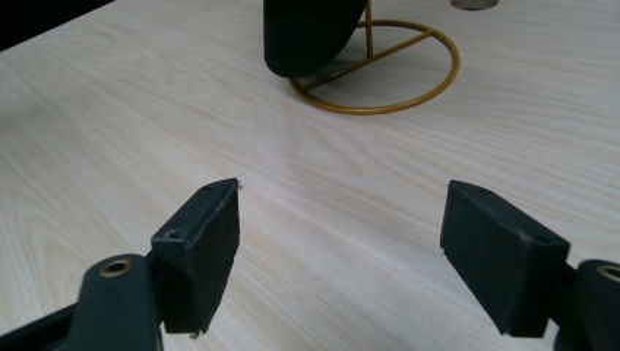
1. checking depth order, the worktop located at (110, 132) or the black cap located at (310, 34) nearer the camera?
The closer one is the black cap.
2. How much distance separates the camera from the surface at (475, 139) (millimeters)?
223mm or so.
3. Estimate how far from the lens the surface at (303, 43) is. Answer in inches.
8.7in from the camera.
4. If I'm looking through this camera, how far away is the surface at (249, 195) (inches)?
Close to 8.8in.
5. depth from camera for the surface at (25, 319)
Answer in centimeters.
I'd estimate 18.7cm.
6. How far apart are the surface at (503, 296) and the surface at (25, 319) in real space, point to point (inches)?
I'd say 9.8in.
